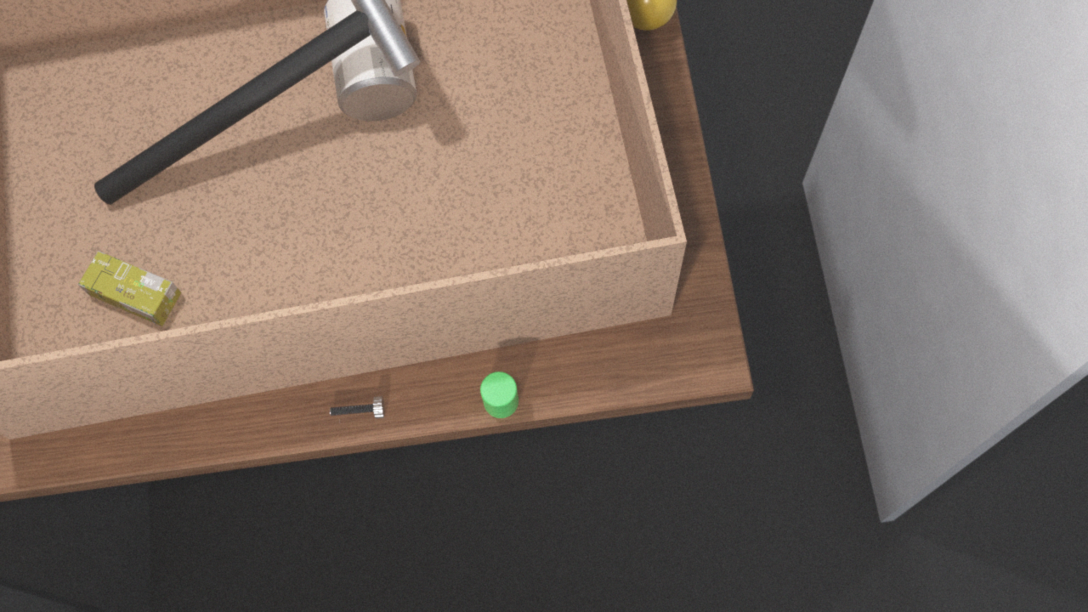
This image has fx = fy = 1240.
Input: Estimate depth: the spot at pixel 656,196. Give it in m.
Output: 1.032 m
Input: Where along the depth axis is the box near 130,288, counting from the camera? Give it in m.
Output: 1.109 m
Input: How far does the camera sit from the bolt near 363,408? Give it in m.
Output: 1.085 m
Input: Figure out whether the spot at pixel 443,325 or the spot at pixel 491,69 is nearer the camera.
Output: the spot at pixel 443,325
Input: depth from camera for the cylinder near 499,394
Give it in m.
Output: 1.058 m
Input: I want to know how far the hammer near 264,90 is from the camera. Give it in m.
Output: 1.109 m
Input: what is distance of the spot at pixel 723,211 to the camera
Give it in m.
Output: 2.068 m
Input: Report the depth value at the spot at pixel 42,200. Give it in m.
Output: 1.174 m
